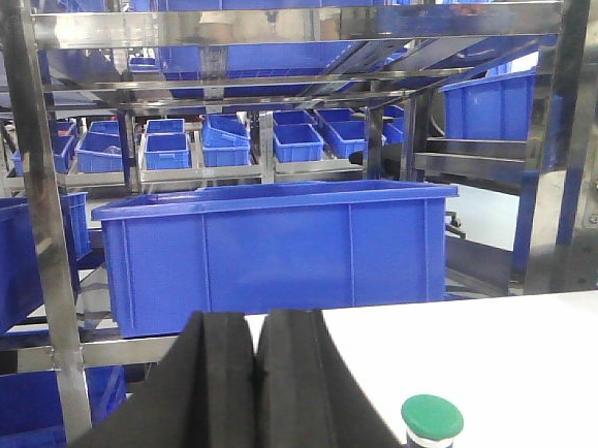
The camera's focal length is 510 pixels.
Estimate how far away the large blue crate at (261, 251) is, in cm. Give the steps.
Physical size ≈ 43.8 cm
Endpoints: (107, 271), (443, 229)
Apparent size = √((443 − 107)² + (271 − 229)²) = 339 px
Distance from the camera = focal length × physical size / apparent size = 510 × 43.8 / 339 = 65.9 cm
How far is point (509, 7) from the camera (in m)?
0.61
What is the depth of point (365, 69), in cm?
90.9
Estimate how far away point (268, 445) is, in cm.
7.4
